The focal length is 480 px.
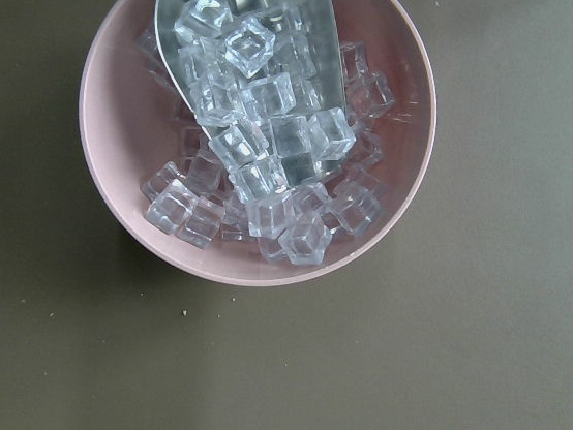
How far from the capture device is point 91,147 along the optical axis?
10.36 inches

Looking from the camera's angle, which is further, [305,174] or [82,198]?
[82,198]

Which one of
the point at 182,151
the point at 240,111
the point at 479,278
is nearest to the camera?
the point at 240,111

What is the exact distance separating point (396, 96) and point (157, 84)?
0.16 meters

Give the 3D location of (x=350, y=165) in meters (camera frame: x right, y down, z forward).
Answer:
(0.041, -0.032, 0.312)

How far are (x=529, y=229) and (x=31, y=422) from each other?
0.40 m

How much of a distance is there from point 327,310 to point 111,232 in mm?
172

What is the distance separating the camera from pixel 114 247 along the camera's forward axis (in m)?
0.35

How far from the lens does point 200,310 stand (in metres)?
0.35

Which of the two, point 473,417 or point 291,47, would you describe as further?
point 473,417

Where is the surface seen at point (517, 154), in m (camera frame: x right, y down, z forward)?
(0.175, -0.046, 0.367)

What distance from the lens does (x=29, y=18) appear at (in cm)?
36.0

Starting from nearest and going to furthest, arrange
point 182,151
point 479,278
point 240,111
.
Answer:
point 240,111 → point 182,151 → point 479,278

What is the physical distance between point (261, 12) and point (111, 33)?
0.09 m

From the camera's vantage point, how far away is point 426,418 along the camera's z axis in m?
0.36

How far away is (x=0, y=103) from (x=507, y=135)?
0.39 metres

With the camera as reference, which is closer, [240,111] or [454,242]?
[240,111]

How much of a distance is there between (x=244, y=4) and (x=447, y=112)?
0.18 metres

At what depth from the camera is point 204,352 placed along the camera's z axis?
0.35 m

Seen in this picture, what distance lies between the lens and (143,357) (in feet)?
1.15

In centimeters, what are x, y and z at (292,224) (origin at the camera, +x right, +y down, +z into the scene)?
(0.3, 0.6, 28.2)

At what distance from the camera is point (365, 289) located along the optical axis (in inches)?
14.13

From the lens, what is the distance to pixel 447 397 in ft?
1.17
